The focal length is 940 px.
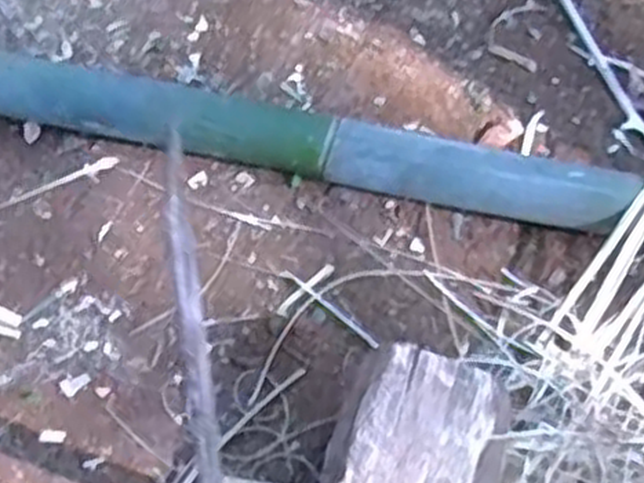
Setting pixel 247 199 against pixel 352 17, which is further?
pixel 352 17

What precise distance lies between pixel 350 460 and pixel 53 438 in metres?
0.293

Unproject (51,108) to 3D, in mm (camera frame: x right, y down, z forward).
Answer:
(-287, -142, 1017)

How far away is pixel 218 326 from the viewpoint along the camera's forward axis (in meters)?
0.913

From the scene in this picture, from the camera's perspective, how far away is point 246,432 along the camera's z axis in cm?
83.8

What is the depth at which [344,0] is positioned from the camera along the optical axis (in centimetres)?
124.0

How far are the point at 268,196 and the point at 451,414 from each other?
37.3cm

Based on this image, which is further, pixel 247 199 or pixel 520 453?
pixel 247 199

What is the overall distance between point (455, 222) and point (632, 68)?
0.353m

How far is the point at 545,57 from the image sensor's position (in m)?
1.189

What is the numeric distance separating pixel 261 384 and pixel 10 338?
0.240 m

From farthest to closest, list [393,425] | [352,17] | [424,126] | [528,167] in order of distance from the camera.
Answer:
[352,17]
[424,126]
[528,167]
[393,425]

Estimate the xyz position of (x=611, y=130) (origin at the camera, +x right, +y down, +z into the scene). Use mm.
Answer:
(345, -132, 1108)

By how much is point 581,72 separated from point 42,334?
71.5 cm

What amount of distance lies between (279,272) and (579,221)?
31.2 cm

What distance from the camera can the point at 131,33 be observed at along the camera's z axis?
1.165m

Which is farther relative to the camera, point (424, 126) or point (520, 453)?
point (424, 126)

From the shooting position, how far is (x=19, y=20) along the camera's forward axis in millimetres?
1198

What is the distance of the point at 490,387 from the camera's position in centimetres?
73.5

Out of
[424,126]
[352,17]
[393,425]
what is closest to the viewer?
[393,425]

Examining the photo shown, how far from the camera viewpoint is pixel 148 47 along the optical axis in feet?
3.775

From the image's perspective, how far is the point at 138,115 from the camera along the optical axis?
101.9cm

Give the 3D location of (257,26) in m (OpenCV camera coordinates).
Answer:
(-0.081, -0.267, 1.177)
